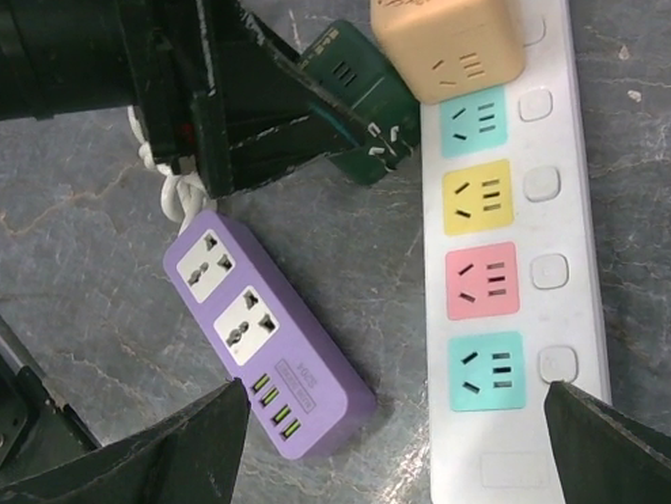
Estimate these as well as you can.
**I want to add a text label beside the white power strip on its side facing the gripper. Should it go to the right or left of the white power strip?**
Left

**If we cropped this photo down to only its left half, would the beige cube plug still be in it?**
No

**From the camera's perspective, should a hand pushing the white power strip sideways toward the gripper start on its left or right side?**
Right

